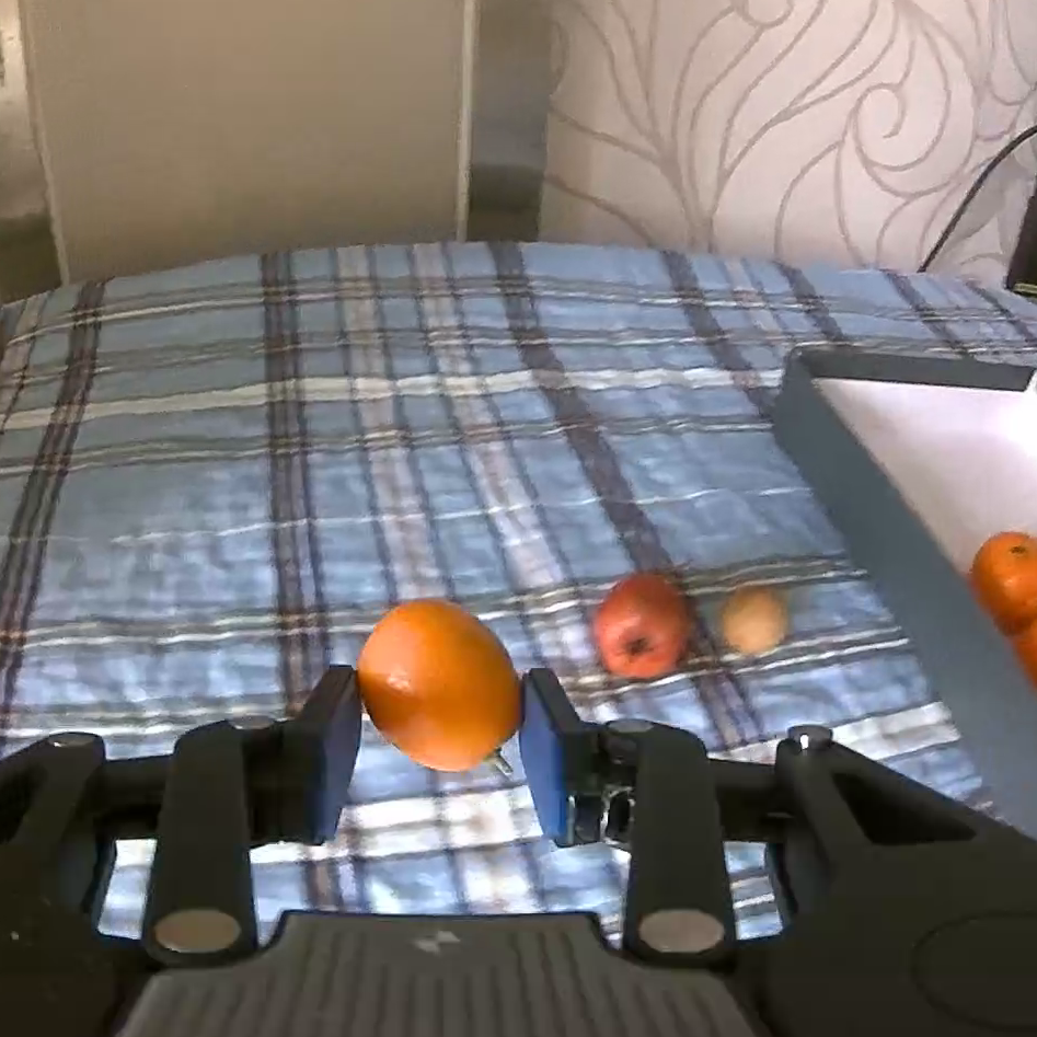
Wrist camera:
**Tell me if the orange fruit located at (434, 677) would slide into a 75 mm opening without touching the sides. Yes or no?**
Yes

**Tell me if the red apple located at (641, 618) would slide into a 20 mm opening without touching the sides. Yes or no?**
No

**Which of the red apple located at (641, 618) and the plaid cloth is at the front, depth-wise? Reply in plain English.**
Between the red apple located at (641, 618) and the plaid cloth, the one that comes first in depth is the red apple.

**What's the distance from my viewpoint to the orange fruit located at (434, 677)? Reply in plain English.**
Measured from the camera, the orange fruit located at (434, 677) is 140 mm away.

